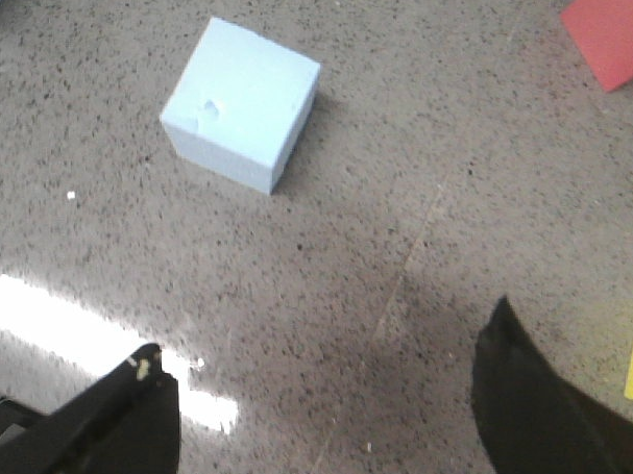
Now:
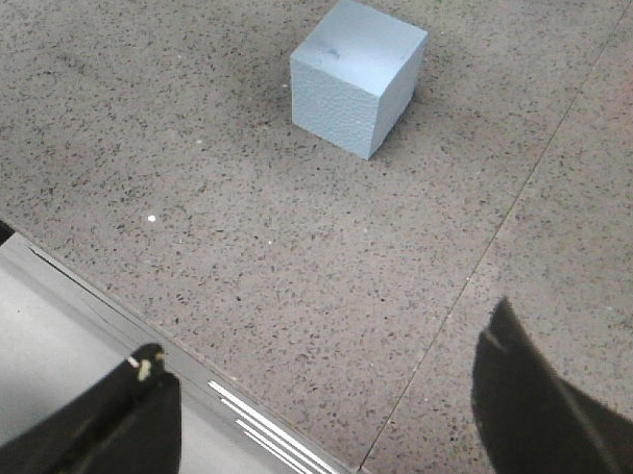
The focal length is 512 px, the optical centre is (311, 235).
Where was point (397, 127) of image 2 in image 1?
[298, 147]
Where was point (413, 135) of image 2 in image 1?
[316, 156]
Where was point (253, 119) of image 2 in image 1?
[131, 155]
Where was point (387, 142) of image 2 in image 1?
[288, 168]
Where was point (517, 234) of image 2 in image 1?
[425, 264]
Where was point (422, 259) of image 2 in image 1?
[334, 306]
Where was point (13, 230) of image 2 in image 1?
out of view
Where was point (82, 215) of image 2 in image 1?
out of view
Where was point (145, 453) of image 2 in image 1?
on the gripper
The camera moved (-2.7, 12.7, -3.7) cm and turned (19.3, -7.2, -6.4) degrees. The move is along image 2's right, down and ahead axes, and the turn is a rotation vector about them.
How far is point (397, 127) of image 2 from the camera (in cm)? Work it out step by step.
Match in image 1: (298, 147)
Lens distortion: small
Corrected for the turn = (298, 147) rotated by (-19.3, 7.2, 6.4) degrees = (363, 324)
Parallax in y = 324 - 127 = 197 px
Pixels from centre = 324 - 235 = 89 px
Depth = (focal length * move down - pixels from centre * move ahead) / parallax = (512 * 12.7 - 89 * (-3.7)) / 197 = (6502.4 - (-329.3)) / 197 = 6831.7 / 197 = 34.7 cm
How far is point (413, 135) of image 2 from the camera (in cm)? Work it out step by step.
Match in image 1: (316, 156)
Lens distortion: small
Corrected for the turn = (316, 156) rotated by (-19.3, 7.2, 6.4) degrees = (381, 335)
Parallax in y = 335 - 135 = 200 px
Pixels from centre = 335 - 235 = 100 px
Depth = (focal length * move down - pixels from centre * move ahead) / parallax = (512 * 12.7 - 100 * (-3.7)) / 200 = (6502.4 - (-370)) / 200 = 6872.4 / 200 = 34.4 cm
